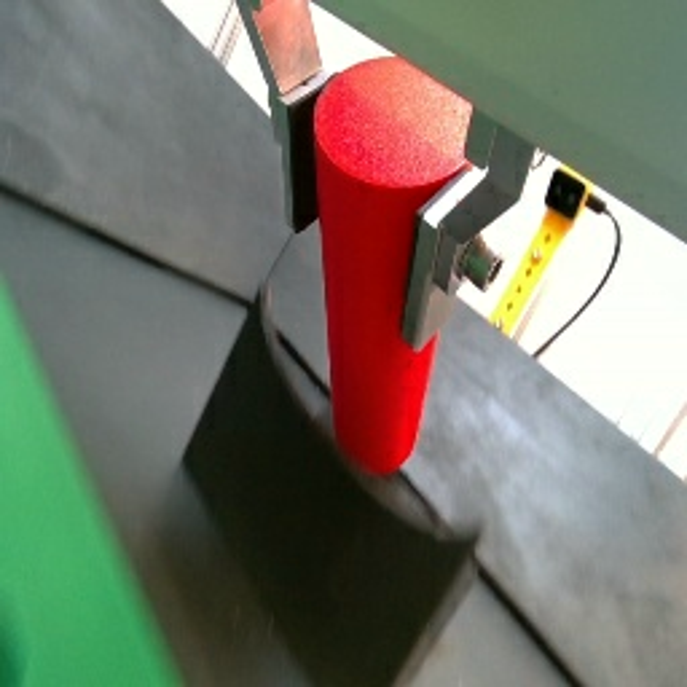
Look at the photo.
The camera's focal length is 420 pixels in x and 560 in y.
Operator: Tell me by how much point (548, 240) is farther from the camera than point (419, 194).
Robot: approx. 15.8 inches
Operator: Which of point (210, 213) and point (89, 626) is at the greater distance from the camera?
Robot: point (210, 213)
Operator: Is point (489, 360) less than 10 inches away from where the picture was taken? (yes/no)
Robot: no
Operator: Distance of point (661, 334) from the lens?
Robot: approx. 19.2 inches
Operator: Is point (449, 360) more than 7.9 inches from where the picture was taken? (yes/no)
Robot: yes
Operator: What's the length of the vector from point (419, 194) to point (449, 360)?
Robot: approx. 13.6 inches
